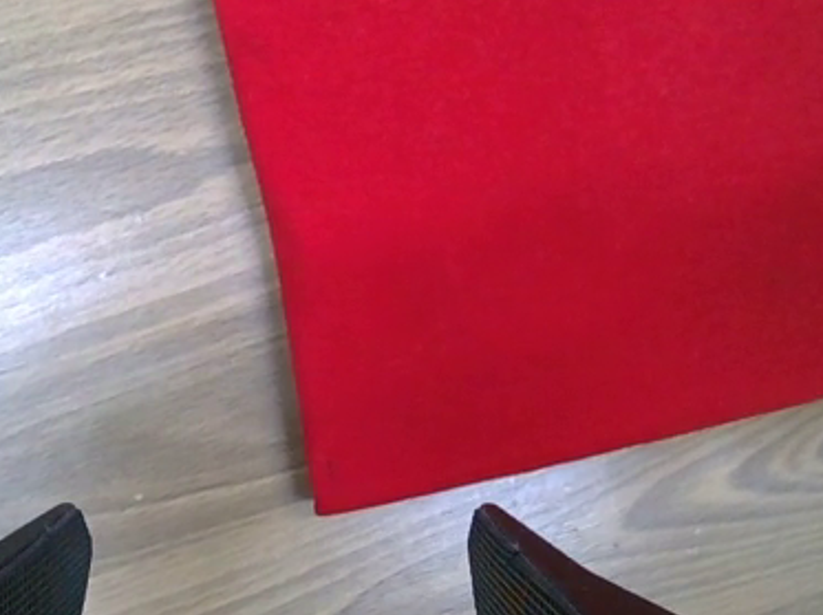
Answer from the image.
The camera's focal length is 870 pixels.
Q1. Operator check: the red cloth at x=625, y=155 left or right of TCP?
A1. right

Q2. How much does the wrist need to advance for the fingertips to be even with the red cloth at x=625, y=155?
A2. 118 mm

